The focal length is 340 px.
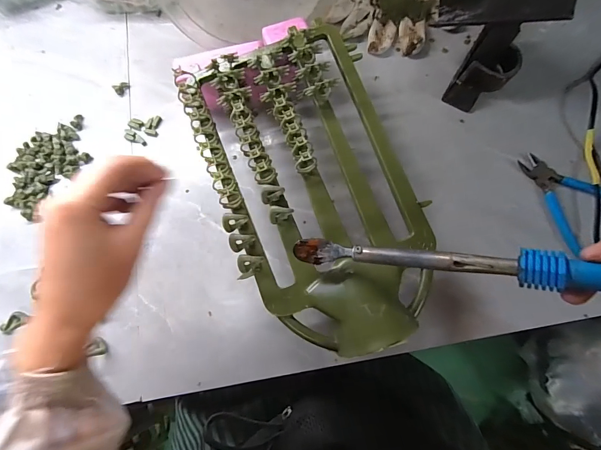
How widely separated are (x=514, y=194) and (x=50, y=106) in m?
0.60

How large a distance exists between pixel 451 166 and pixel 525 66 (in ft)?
0.65

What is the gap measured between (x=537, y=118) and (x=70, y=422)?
56.0 centimetres

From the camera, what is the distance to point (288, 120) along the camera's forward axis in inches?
12.99

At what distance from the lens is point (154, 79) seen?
1.535 ft

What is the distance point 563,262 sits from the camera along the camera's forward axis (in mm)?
217

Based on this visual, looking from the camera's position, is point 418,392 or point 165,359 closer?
point 165,359

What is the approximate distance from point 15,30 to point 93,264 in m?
0.50

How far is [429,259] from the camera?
0.26m

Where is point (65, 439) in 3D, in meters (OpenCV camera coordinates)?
(-0.143, 0.130, 0.213)

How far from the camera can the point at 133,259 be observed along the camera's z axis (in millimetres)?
260

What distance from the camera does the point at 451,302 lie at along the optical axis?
375 mm

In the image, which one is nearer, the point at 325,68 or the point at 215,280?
the point at 325,68

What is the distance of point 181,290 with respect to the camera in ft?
1.27

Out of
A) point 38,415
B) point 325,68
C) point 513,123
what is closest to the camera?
point 38,415

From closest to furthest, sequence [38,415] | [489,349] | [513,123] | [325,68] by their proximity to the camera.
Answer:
[38,415], [325,68], [513,123], [489,349]

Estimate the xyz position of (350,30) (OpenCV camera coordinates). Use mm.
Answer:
(68, -267, 461)

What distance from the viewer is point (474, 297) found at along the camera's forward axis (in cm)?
37.6

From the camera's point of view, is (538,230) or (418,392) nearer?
(538,230)

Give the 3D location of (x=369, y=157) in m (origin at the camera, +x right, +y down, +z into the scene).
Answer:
(0.081, -0.081, 0.405)

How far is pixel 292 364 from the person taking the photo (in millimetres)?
365

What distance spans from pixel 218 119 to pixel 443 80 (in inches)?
11.80

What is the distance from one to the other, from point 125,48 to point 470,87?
480 mm
